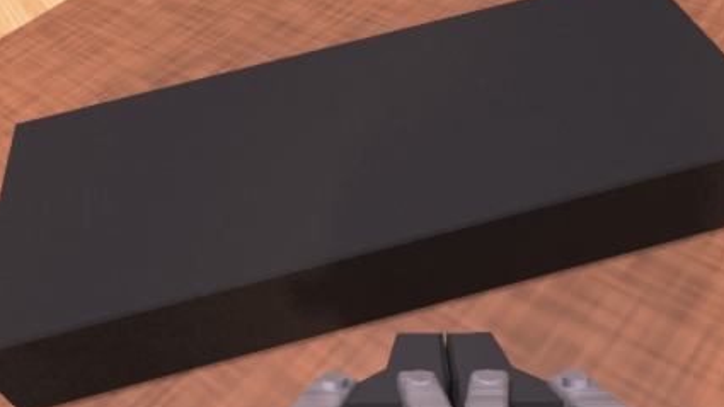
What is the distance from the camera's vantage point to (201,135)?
21.1 centimetres

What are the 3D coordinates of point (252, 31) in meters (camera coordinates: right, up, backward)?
(-0.043, 0.068, -0.298)

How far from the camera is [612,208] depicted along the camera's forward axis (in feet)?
0.575

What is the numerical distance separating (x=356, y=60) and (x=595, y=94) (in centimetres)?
7.1

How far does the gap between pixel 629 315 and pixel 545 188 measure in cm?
3.8

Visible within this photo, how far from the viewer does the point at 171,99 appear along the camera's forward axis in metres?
0.226

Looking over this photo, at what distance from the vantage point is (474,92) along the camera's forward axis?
203 mm

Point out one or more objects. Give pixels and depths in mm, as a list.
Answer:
- box (363, 186): 185 mm

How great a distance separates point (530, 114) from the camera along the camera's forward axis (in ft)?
0.631

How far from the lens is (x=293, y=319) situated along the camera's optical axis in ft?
0.597

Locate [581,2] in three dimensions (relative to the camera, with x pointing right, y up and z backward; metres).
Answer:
(0.067, 0.061, -0.224)

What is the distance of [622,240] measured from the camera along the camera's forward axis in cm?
18.5

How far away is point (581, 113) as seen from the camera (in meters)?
0.189
